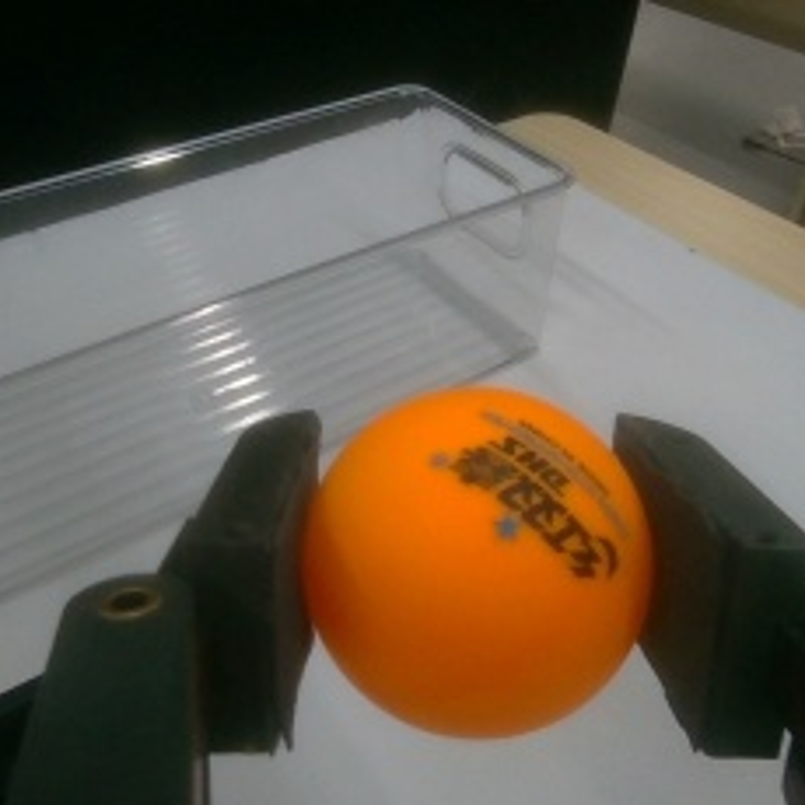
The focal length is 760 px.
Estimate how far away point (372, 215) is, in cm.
33.7
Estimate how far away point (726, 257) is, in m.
0.388
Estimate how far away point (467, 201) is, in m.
0.310
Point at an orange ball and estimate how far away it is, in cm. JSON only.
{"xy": [474, 540], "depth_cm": 6.8}
